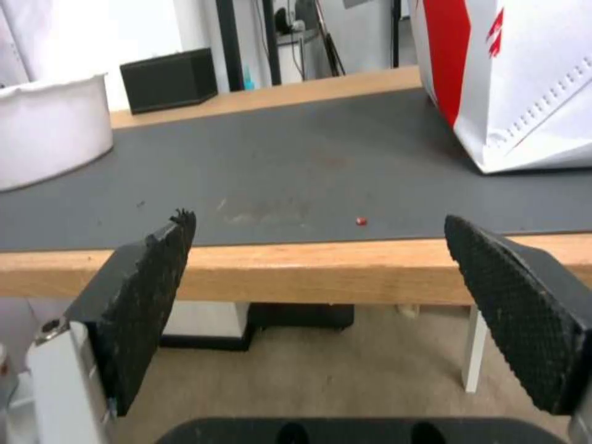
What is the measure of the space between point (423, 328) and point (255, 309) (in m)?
0.684

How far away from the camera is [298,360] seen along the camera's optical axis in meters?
1.149

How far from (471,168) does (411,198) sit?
72 mm

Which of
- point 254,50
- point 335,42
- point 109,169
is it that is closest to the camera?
point 109,169

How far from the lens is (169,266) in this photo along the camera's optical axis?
104mm

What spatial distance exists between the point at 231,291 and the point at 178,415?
102.4 cm

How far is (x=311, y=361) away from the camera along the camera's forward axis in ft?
3.743

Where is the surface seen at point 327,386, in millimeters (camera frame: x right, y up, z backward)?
(103, -436, -1051)

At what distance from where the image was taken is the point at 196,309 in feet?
4.038

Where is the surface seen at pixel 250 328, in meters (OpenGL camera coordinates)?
(-0.203, -0.340, -1.270)

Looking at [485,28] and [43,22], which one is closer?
[485,28]

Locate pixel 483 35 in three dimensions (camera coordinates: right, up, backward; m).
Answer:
(0.142, 0.107, -0.230)

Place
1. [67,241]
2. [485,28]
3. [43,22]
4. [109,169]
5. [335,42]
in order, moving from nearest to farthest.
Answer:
[485,28] → [67,241] → [109,169] → [43,22] → [335,42]

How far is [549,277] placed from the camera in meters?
0.081

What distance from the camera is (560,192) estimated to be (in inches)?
9.07

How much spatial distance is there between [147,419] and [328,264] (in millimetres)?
1149

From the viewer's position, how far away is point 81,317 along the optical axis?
0.072 m

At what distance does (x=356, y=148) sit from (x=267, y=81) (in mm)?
1352

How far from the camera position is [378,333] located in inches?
46.85

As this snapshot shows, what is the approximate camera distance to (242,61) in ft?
4.121

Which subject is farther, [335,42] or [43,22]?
[335,42]

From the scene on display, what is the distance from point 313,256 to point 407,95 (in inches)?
14.50

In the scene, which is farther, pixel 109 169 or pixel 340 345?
pixel 340 345
